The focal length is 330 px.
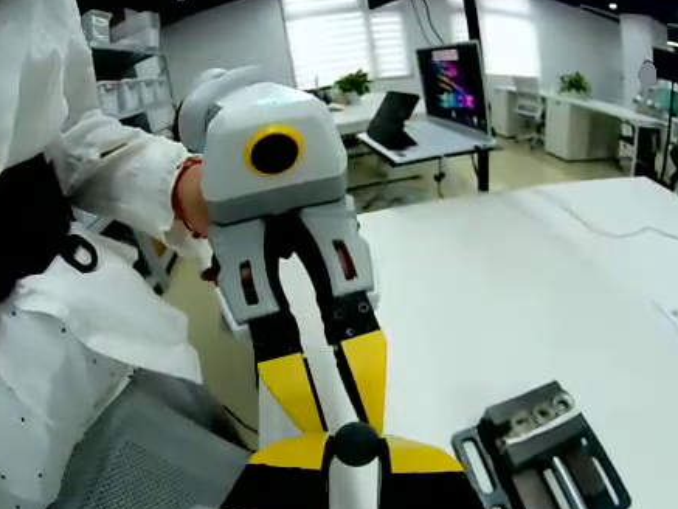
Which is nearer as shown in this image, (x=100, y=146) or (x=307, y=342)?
(x=100, y=146)

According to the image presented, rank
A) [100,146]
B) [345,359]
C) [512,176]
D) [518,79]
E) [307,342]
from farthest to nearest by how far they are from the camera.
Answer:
[518,79] > [512,176] > [307,342] > [100,146] > [345,359]

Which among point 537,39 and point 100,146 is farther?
point 537,39

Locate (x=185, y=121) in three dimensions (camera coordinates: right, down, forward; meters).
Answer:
(-0.082, -0.072, 0.153)

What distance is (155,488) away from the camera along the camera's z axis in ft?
0.597

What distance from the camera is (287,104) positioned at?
14.0 centimetres

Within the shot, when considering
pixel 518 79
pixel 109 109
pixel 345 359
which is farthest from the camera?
pixel 518 79

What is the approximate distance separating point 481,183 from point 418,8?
3.988m

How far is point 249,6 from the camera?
320.1 cm

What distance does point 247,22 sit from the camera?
3.312 m

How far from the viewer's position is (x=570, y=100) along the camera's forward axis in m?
2.525

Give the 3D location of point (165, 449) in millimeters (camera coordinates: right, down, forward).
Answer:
(-145, 156, 209)

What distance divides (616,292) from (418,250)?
1.102 ft

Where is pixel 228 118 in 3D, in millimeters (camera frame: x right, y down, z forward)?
(-50, -62, 135)

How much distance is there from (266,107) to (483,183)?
34.03 inches

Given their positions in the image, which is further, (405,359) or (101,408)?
(405,359)

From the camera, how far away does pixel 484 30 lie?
3397 millimetres

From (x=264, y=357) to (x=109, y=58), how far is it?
2593 mm

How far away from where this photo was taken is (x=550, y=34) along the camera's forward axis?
3295 millimetres

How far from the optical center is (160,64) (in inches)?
91.06

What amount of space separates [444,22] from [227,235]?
15.479 feet

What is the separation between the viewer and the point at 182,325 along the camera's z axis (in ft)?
0.764

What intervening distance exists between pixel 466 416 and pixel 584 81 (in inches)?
159.39
